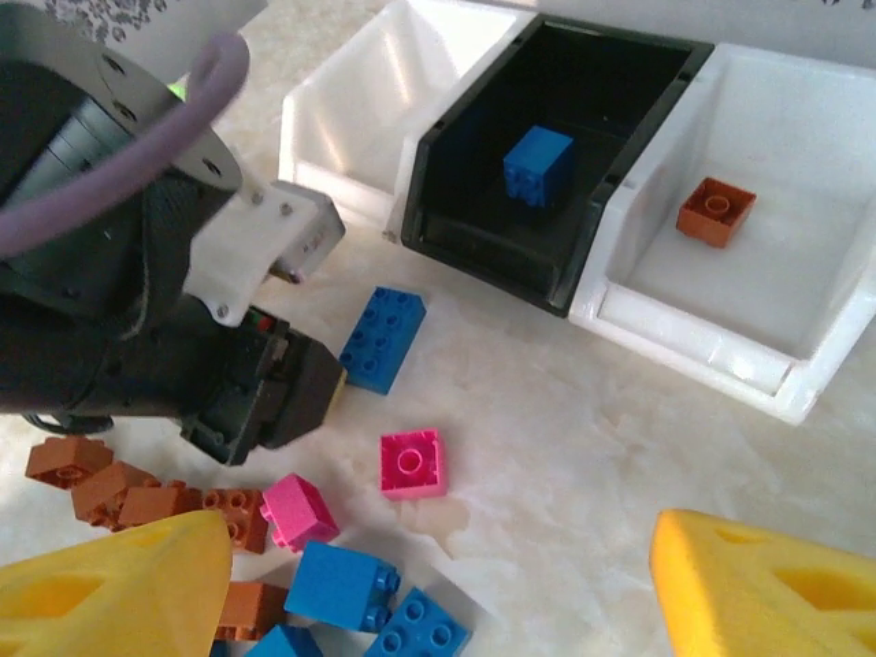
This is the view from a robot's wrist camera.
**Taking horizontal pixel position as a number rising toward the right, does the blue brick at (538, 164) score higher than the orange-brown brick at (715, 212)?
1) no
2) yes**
1)

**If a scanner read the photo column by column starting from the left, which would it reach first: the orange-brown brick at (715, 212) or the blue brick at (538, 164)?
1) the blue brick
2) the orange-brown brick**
1)

